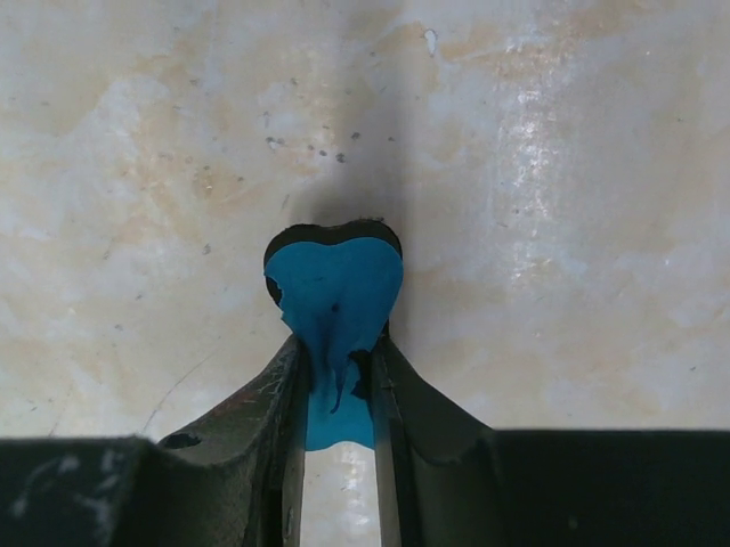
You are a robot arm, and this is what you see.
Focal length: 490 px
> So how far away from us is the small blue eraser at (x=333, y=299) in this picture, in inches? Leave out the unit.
4.9
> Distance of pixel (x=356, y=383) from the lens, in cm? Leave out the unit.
13.5
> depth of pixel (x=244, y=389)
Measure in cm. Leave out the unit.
9.9
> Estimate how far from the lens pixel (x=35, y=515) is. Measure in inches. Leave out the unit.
1.2
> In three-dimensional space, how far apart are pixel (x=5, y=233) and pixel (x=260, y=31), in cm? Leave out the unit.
11.3
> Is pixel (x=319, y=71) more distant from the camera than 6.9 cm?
Yes.
